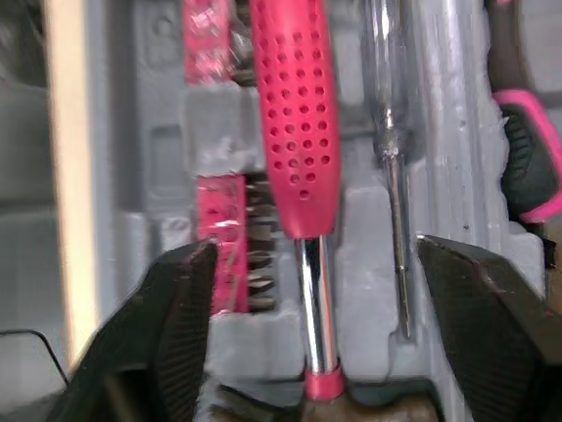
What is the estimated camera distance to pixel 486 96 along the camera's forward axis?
12.2 cm

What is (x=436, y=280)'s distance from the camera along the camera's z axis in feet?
0.323

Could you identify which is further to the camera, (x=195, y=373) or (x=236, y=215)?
(x=236, y=215)

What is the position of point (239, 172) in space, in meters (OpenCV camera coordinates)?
(-0.014, -0.013, 0.128)

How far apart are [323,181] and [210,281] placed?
1.74 inches

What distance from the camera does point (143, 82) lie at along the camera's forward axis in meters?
0.143

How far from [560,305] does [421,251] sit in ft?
0.169

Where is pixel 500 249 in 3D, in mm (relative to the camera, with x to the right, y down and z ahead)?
(69, 12, 119)

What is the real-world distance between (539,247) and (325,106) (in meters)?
0.081

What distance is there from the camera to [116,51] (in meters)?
0.137

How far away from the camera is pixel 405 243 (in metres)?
0.123

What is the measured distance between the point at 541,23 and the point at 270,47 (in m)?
0.092

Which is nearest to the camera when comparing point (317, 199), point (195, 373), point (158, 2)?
point (195, 373)

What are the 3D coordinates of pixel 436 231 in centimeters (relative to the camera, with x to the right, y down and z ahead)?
(4.9, 0.7, 12.1)

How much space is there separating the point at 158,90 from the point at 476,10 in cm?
11.2

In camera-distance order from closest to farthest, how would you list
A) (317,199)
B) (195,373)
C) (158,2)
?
(195,373) < (317,199) < (158,2)

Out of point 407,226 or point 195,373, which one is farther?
point 407,226

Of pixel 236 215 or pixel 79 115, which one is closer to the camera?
pixel 236 215

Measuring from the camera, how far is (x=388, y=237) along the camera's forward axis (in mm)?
124

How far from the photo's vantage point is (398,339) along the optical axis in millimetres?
123

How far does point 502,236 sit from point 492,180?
0.018 metres

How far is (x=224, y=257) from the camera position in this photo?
0.127 metres

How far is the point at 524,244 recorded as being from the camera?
12.0cm
